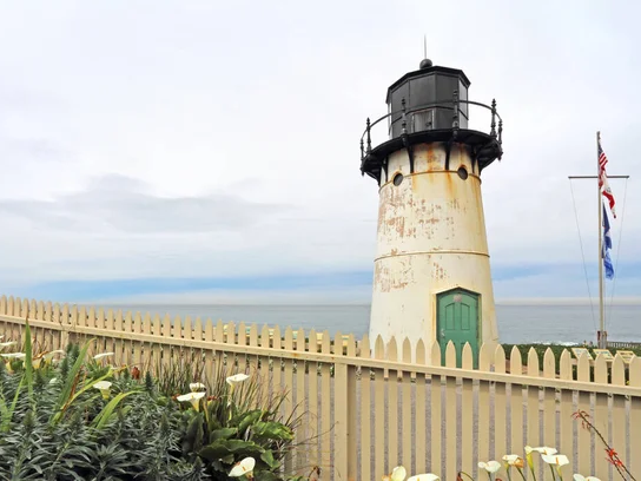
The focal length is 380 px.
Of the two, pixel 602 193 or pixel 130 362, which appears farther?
pixel 602 193

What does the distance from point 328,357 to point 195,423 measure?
169 centimetres

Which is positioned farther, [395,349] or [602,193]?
[602,193]

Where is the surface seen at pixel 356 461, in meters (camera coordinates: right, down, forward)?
(0.39, 2.36, 4.06)

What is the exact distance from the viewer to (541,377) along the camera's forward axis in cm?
340

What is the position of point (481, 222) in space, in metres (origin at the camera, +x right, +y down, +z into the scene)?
(4.28, -0.49, 10.07)

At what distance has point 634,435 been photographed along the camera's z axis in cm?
315

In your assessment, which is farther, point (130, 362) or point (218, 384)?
point (130, 362)

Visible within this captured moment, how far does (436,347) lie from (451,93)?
9.08 meters

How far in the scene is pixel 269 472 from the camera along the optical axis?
295cm

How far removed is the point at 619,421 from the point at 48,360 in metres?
4.97

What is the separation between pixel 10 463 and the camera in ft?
6.20

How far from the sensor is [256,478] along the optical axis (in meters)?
2.88

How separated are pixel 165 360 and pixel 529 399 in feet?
14.3

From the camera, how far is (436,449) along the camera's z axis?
369 cm

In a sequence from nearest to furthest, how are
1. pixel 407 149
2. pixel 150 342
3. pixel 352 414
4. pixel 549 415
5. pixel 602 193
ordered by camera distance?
pixel 549 415
pixel 352 414
pixel 150 342
pixel 407 149
pixel 602 193

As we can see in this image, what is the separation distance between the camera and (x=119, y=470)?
6.90 ft

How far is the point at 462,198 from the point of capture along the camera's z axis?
31.8 feet

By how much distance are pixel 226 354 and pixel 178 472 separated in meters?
2.26

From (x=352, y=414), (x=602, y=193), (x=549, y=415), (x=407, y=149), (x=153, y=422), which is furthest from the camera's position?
(x=602, y=193)

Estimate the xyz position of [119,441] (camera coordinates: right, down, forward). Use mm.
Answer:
(-1185, 1187, 2245)

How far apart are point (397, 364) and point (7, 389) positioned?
3253 millimetres

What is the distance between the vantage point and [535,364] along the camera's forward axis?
348 cm
